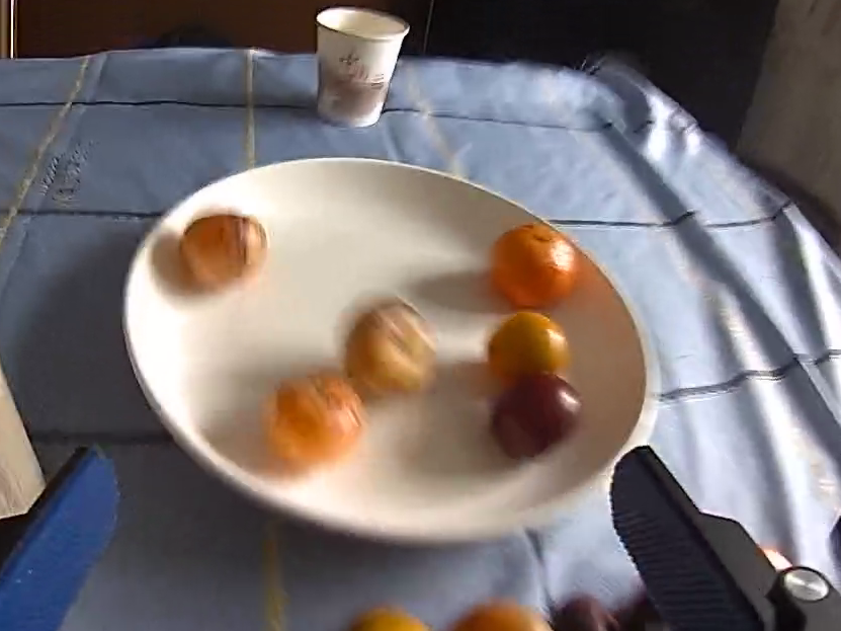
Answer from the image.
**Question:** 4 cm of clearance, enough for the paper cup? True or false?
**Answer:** false

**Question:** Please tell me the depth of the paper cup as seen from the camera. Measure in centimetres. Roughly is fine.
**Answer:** 45 cm

